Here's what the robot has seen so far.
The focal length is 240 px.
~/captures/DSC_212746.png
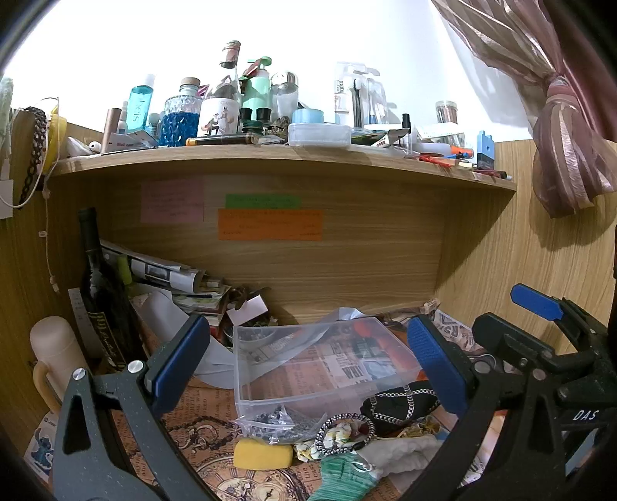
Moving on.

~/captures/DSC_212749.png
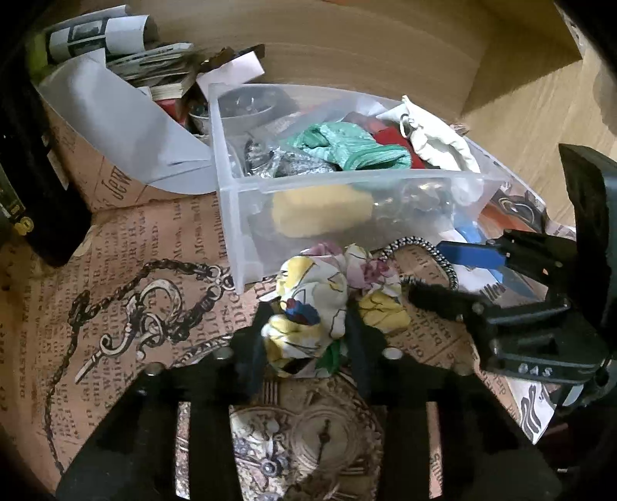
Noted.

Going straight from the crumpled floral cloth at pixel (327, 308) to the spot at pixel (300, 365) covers 29 mm.
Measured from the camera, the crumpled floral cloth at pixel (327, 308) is 98 mm away.
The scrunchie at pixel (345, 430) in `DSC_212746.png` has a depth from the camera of 206 mm.
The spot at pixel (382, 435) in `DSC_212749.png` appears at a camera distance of 90 mm.
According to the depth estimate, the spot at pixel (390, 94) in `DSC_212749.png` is 333 mm from the camera.
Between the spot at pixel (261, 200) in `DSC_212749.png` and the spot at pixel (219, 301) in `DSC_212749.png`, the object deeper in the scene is the spot at pixel (219, 301) in `DSC_212749.png`.
